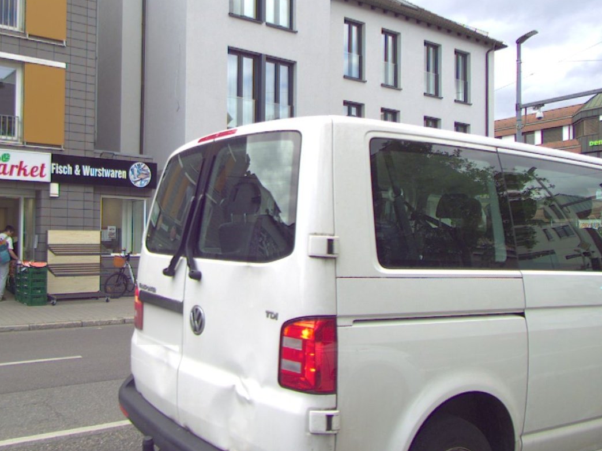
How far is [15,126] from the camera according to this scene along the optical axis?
1220 cm

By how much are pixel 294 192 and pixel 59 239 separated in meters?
11.7

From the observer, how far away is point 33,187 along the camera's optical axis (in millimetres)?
12723

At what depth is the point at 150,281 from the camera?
2.95 meters

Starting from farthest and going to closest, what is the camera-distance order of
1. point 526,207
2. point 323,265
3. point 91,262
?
1. point 91,262
2. point 526,207
3. point 323,265

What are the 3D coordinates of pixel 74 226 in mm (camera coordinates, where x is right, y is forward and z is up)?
(-5361, 12789, -27)

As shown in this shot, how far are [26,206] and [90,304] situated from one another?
3575 mm

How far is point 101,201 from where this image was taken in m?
15.8

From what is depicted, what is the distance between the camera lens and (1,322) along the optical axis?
29.2ft

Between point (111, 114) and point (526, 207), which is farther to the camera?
point (111, 114)

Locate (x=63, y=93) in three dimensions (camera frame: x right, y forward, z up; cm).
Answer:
(-565, 1282, 305)

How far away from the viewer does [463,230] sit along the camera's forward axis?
178 inches

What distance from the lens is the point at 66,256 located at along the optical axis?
12.7m

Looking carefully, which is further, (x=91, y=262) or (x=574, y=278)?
(x=91, y=262)

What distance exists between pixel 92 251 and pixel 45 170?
7.08ft

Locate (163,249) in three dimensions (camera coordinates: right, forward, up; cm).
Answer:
(-70, 283, -12)

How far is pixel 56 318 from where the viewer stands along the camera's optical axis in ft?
31.4

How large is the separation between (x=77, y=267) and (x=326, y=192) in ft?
36.8

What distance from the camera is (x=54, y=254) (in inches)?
491

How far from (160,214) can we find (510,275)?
1926 millimetres

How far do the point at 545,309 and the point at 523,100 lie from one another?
63.3 ft

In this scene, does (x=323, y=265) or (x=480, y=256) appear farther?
(x=480, y=256)

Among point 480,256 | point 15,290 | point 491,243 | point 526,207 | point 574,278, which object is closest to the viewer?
point 480,256
